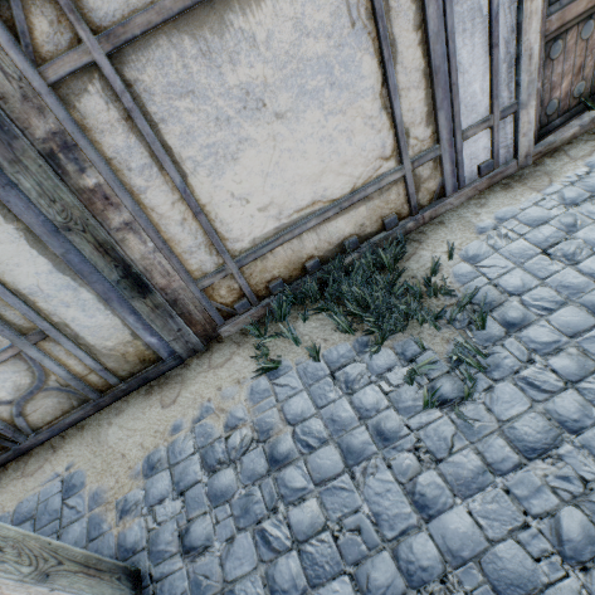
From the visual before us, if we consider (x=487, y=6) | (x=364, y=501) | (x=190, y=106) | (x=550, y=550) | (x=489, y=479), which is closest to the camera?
(x=550, y=550)

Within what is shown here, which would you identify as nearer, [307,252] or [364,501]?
[364,501]

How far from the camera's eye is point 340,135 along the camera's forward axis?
3248mm

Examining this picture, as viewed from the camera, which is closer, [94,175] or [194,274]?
[94,175]

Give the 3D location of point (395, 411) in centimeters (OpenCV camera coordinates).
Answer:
(69, 81, 284)

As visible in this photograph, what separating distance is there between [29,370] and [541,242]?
4452 millimetres

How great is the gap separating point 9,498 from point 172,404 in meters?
1.68

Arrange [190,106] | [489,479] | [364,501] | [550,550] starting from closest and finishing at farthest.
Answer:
1. [550,550]
2. [489,479]
3. [364,501]
4. [190,106]

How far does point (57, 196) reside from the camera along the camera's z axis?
268 cm

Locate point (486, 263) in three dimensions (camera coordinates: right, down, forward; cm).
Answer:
(160, -29, 346)

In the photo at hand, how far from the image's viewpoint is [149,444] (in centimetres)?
339

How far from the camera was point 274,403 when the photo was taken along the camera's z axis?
10.6ft

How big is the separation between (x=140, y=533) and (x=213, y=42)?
3405mm

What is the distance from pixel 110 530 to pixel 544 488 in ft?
9.74

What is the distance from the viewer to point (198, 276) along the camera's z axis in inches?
138

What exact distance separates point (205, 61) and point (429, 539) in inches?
126

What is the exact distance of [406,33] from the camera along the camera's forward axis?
118 inches

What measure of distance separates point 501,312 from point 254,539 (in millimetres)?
2394

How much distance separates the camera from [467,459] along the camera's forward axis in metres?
2.47

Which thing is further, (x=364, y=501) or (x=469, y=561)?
(x=364, y=501)

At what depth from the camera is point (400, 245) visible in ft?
12.1

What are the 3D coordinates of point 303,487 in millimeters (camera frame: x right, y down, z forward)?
(41, 1289, 2695)

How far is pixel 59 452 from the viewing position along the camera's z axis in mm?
3690
